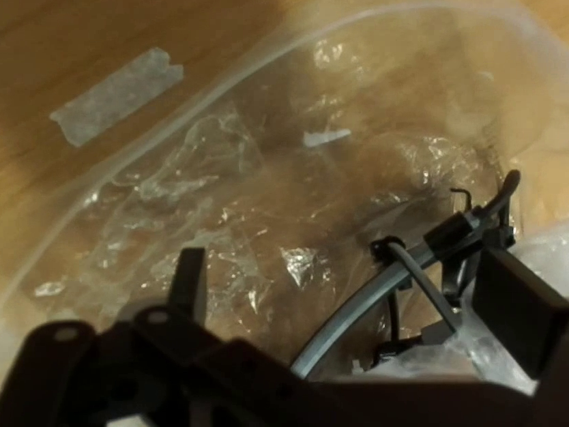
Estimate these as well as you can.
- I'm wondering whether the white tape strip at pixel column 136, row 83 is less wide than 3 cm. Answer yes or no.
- yes
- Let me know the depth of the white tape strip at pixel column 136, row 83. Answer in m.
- Depth: 0.159 m.
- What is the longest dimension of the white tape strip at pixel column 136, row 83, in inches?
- 1.6 in.
